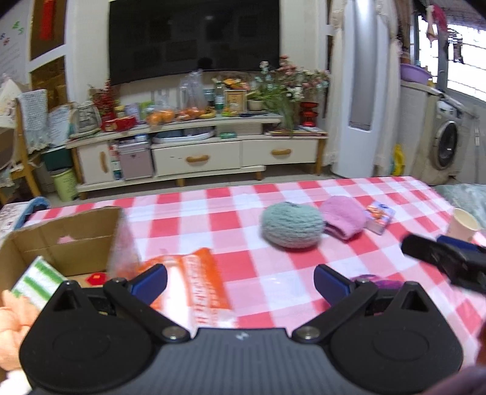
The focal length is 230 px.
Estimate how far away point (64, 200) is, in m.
1.241
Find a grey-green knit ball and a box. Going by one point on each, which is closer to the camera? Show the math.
Grey-green knit ball: at (291, 225), depth ≈ 30.9 cm
Box: at (380, 214), depth ≈ 36.5 cm
Compare the depths: 30.9 < 36.5
Closer: grey-green knit ball
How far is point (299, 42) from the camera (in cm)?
124.6
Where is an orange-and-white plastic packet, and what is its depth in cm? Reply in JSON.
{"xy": [194, 300], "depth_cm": 17.6}
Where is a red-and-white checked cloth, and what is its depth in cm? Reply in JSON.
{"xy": [269, 283], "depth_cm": 27.8}
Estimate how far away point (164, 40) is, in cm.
106.1
